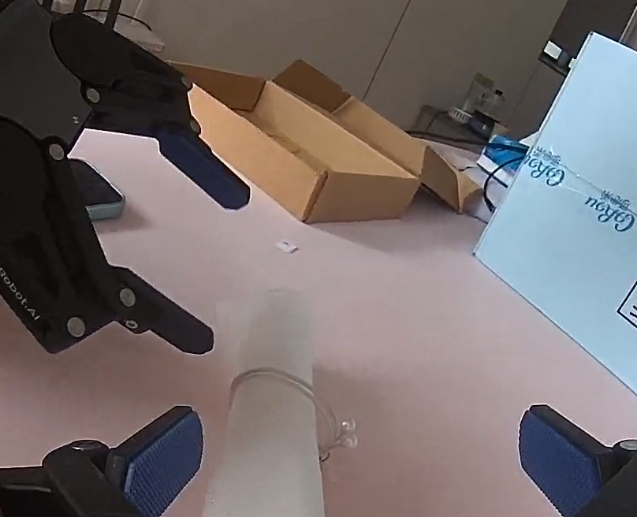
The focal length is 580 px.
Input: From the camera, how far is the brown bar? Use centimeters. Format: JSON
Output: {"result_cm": null}
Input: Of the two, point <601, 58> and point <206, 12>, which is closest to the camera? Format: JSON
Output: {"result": "point <601, 58>"}
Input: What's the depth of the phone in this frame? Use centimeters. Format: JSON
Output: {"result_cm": 38.9}
